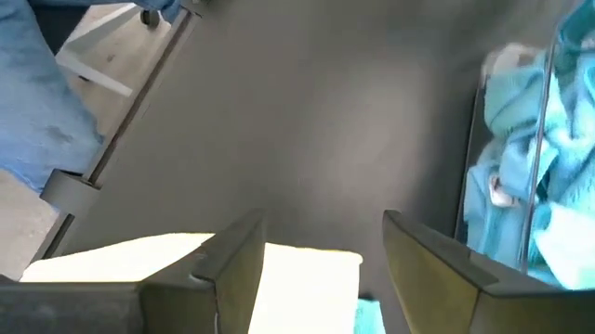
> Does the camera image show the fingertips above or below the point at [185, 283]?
above
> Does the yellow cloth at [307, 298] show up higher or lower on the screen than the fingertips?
lower
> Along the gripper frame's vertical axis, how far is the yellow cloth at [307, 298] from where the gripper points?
down by 11.4 centimeters
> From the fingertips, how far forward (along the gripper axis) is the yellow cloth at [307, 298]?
8.1 centimeters
